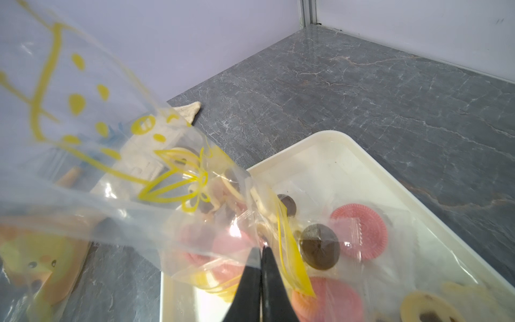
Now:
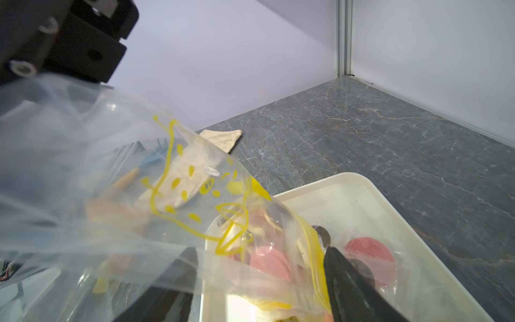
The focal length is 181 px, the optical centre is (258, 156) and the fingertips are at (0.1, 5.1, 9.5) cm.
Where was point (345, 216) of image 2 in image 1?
[325, 182]
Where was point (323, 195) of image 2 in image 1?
[298, 162]
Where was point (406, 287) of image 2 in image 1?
[401, 252]
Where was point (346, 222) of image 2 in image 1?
[327, 189]
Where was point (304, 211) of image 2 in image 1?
[278, 184]
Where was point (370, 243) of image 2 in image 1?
[356, 210]
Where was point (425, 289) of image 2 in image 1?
[422, 250]
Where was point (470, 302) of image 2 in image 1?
[469, 254]
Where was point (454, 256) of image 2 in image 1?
[445, 205]
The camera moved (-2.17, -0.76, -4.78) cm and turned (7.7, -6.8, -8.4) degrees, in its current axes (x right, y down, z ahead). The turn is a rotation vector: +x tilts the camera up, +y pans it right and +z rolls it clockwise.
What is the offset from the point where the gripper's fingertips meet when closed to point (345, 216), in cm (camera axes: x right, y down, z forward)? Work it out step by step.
In image 1: (325, 182)
Lens distortion: small
Corrected for the turn = (325, 182) rotated by (-7.7, 6.8, 8.4) degrees = (347, 222)
Shift in y = 222 - 216 = 6 px, too small to triangulate
Estimated depth ~ 22.6 cm
Right of the camera ~ 10.9 cm
Down from the camera ~ 7.0 cm
From the fingertips = (right, down, depth) - fingertips = (10.9, 7.0, 22.6) - (0.1, 5.1, 9.5) = (10.8, 1.9, 13.1) cm
Between the fingers? no
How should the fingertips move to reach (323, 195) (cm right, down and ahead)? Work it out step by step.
In image 1: (298, 162)
Lens distortion: small
Corrected for the turn = (298, 162) rotated by (-7.7, 6.8, 8.4) degrees = (319, 195)
Shift in x = 319 - 323 = -4 px, too small to triangulate
Estimated depth ~ 25.2 cm
Right of the camera ~ 9.0 cm
Down from the camera ~ 5.0 cm
From the fingertips = (right, down, depth) - fingertips = (9.0, 5.0, 25.2) - (0.1, 5.1, 9.5) = (8.9, -0.1, 15.7) cm
Between the fingers? no
